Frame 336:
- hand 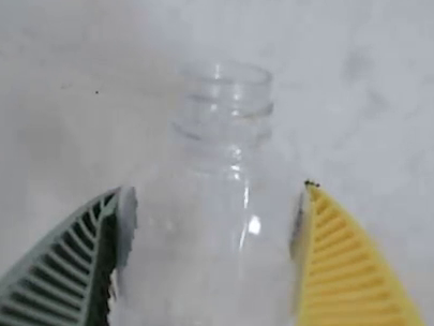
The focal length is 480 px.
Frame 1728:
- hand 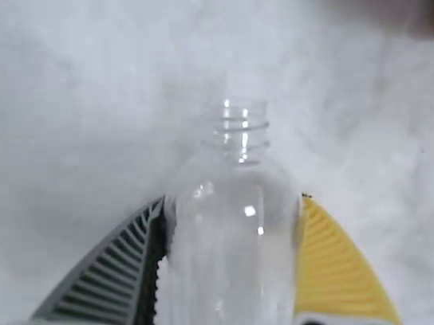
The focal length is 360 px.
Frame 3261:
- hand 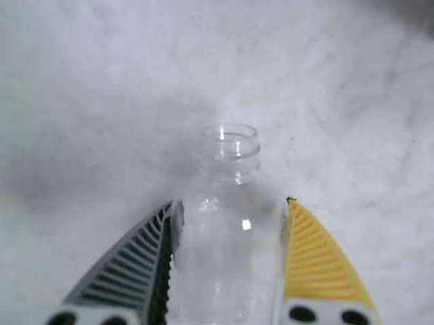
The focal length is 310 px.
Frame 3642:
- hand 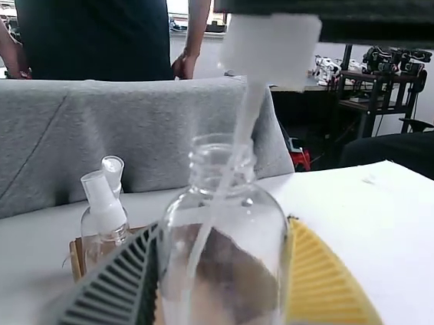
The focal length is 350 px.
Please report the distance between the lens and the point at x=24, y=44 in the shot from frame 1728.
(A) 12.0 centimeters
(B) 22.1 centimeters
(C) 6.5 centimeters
(A) 12.0 centimeters

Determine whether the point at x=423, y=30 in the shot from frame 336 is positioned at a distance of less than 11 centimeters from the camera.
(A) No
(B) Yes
(A) No

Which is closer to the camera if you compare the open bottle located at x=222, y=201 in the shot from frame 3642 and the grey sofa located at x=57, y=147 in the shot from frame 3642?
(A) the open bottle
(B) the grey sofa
(A) the open bottle

